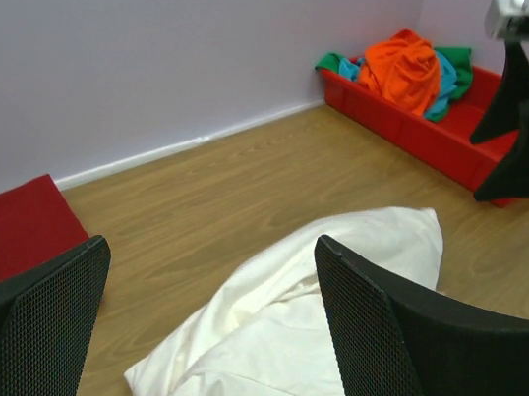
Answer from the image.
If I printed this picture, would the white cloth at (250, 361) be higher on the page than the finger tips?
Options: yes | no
no
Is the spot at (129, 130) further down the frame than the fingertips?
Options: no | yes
no
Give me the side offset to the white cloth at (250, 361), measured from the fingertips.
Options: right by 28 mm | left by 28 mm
right by 28 mm
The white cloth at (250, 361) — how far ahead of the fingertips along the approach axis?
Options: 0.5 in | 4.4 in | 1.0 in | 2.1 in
1.0 in
